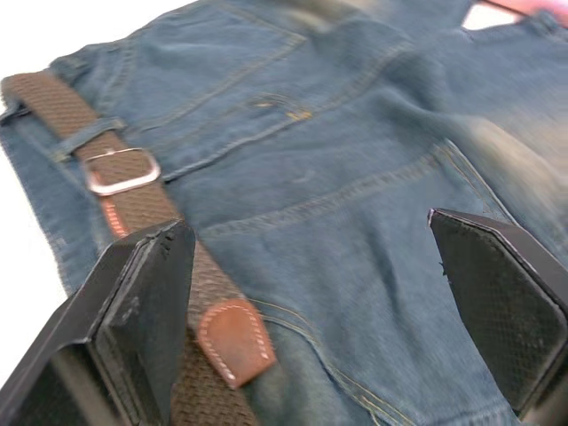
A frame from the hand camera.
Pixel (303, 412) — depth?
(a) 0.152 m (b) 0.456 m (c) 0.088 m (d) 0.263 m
a
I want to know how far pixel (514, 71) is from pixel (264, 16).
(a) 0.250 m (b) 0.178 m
a
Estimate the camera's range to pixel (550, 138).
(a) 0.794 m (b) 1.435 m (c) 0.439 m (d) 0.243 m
d
